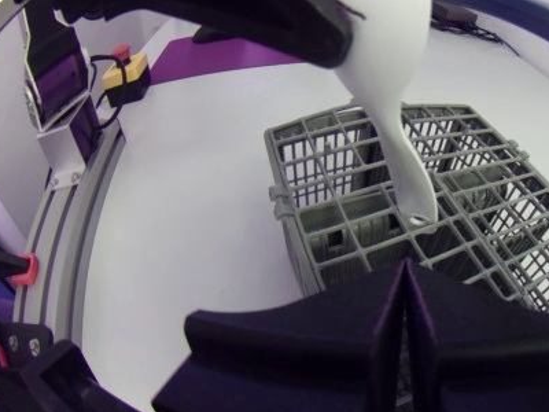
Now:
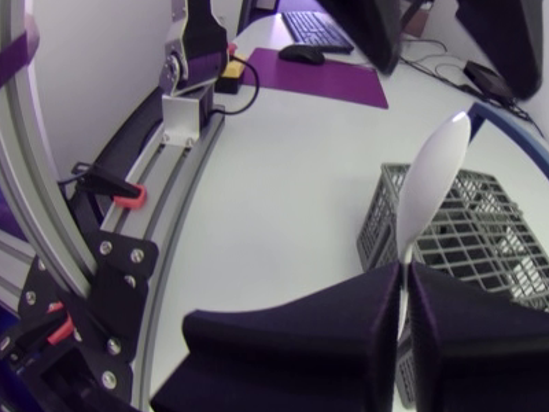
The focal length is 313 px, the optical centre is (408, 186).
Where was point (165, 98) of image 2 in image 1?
[39, 137]
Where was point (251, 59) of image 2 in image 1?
[162, 55]
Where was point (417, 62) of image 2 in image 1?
hidden
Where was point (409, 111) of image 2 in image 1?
hidden
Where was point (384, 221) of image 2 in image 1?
[291, 227]
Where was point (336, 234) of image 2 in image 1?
[259, 246]
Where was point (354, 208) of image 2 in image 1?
hidden
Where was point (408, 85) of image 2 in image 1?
hidden
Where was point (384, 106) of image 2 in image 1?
hidden
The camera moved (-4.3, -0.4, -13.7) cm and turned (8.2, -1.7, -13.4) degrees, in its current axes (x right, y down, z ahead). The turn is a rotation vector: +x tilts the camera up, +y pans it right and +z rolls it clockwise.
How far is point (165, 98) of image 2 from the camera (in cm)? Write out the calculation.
In image 1: (39, 137)
Lens distortion: too large to triangulate
Depth by eye ≈ 29.3 cm
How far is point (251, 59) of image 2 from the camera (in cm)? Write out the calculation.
In image 1: (162, 55)
Lens distortion: too large to triangulate
Depth by eye ≈ 65.6 cm
